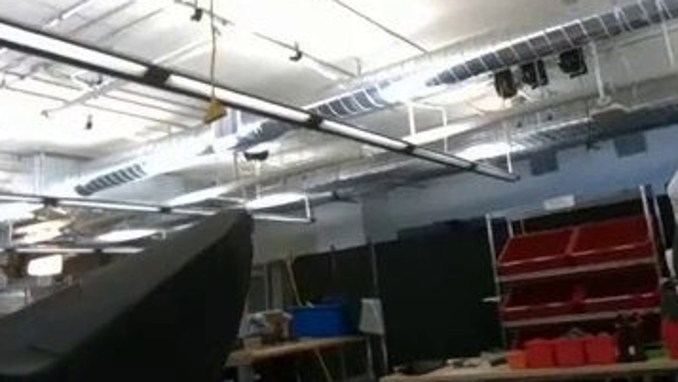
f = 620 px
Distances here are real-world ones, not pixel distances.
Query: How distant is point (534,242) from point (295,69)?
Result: Approximately 2.136 metres.
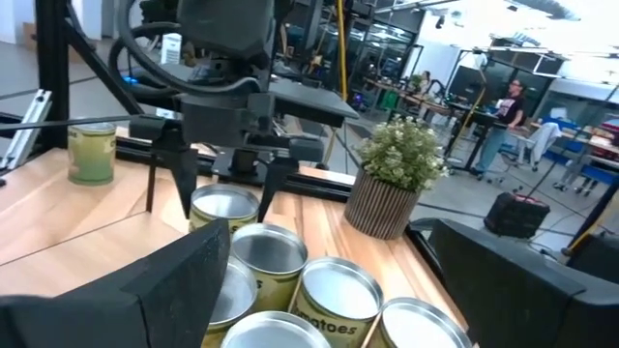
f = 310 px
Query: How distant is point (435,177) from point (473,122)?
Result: Approximately 3.854 metres.
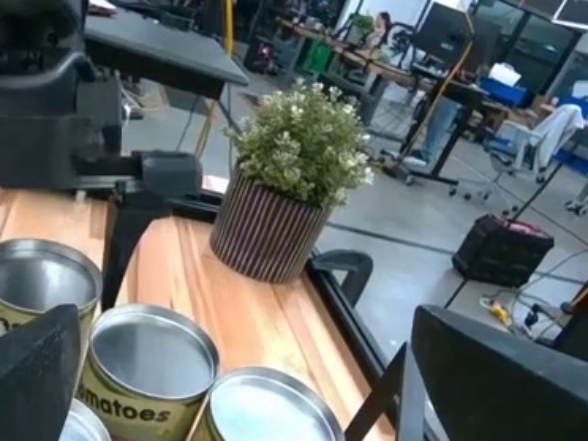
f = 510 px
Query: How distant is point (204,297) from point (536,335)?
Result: Approximately 2.656 metres.
